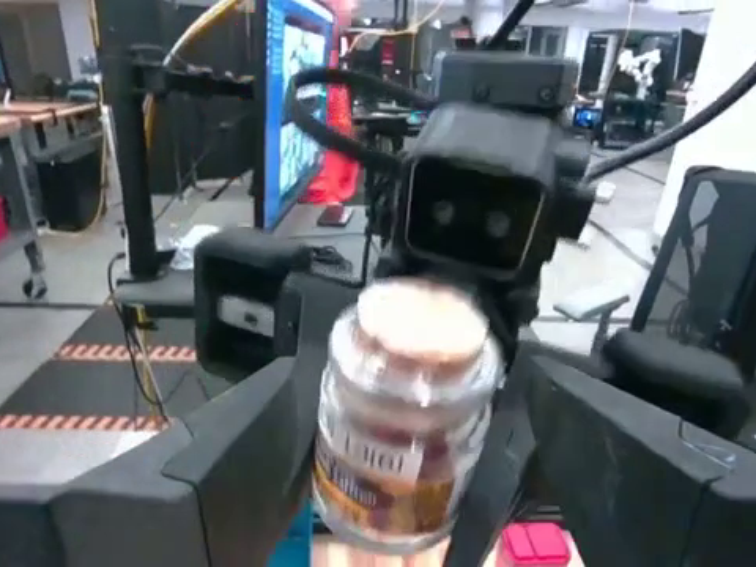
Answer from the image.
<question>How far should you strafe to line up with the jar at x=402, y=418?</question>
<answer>Looks like 0.004 m left.</answer>
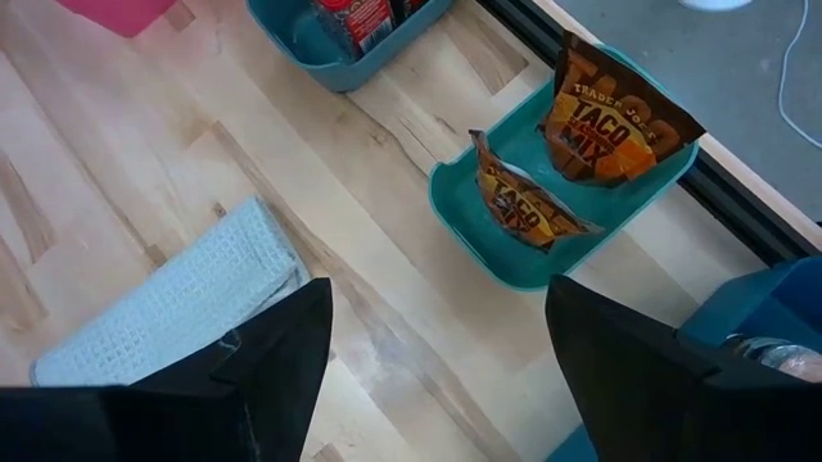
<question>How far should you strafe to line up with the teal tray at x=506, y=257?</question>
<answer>Looks like 0.061 m right.</answer>
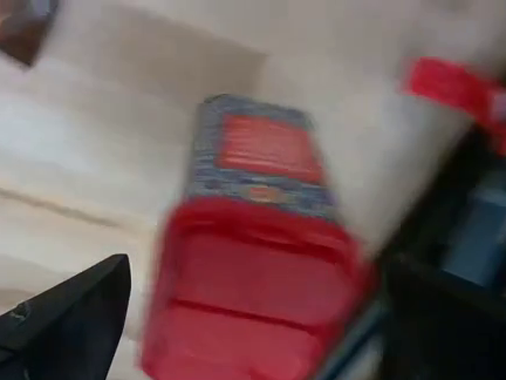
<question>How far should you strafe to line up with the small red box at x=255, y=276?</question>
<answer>Looks like 0.005 m left.</answer>
